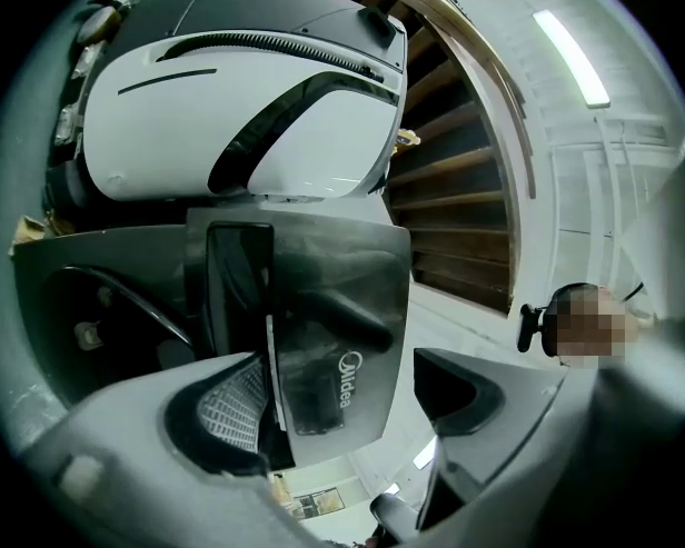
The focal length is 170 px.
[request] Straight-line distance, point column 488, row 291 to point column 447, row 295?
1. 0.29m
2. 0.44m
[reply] 2
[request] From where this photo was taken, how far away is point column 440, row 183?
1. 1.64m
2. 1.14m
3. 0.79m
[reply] 2
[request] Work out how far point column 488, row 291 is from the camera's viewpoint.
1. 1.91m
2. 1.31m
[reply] 2
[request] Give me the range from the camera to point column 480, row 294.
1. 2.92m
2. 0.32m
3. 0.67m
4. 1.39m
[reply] 4
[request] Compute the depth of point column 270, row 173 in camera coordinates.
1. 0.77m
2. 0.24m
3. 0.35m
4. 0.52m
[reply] 3
